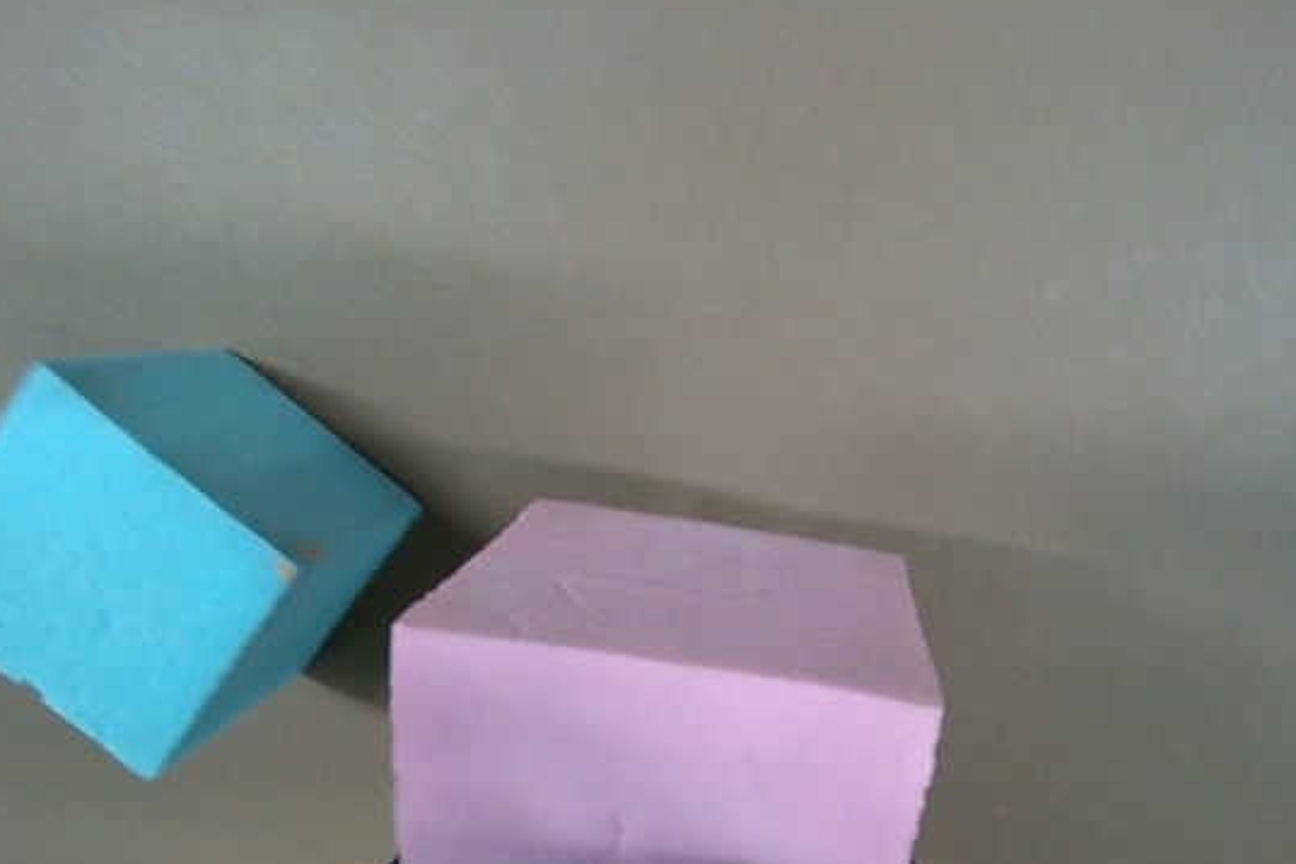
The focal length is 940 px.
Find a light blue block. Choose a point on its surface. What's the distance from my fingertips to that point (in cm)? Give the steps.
Where the fingertips would meet: pixel (670, 856), depth ≈ 16.4 cm
Light blue block: pixel (167, 534), depth ≈ 17.3 cm
Ahead = object depth − fingertip depth = 17.3 − 16.4 = 0.9 cm
Right of the fingertips ≈ -9.4 cm
Down from the fingertips ≈ -5.6 cm
Straight-line distance = √(ahead² + right² + down²) = √(0.9² + (-9.4)² + (-5.6)²) = 11.0 cm
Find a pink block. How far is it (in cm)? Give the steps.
Pixel: (669, 722)
Edges: (395, 760), (914, 834)
Size in pixels = √((914 − 395)² + (834 − 760)²) = 524 px
True size ≈ 6.1 cm
Distance = focal length × true size ÷ size in pixels = 940 × 6.1 ÷ 524 = 10.9 cm
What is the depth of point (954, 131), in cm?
20.5
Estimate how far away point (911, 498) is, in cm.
22.2
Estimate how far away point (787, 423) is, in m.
0.22
